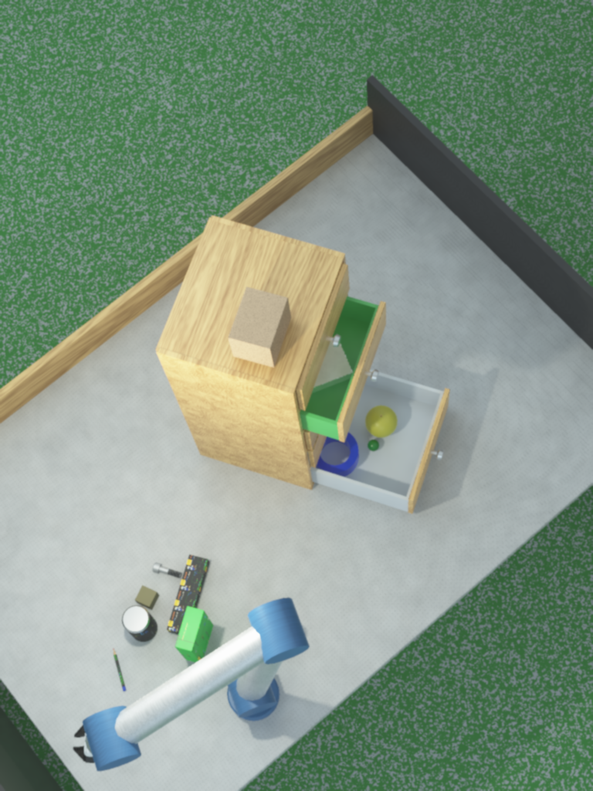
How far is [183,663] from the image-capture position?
3.28 metres

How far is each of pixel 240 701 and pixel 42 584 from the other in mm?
604

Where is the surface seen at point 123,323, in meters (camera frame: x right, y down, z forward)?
(-0.449, -0.187, 3.573)

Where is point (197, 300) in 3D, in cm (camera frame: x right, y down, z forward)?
(-20.5, -19.5, 284.9)

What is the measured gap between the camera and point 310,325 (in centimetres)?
281.3

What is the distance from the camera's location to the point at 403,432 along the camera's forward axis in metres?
3.43

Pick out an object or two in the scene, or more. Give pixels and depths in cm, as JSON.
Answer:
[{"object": "cube", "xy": [147, 597], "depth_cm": 330.4}, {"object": "box", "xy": [194, 634], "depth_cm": 312.5}]

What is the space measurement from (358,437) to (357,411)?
69mm

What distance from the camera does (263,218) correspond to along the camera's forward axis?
3.67 meters

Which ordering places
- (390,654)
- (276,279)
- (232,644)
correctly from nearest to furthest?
1. (232,644)
2. (276,279)
3. (390,654)

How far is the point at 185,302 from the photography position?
284.9 centimetres

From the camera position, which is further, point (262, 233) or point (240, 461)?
point (240, 461)

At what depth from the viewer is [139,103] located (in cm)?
460.8

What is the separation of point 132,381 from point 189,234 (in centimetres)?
101.0

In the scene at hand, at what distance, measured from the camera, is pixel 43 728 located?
3253 mm

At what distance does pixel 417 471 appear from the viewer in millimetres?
3294

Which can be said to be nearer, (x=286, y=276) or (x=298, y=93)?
(x=286, y=276)

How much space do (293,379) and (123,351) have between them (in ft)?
3.00
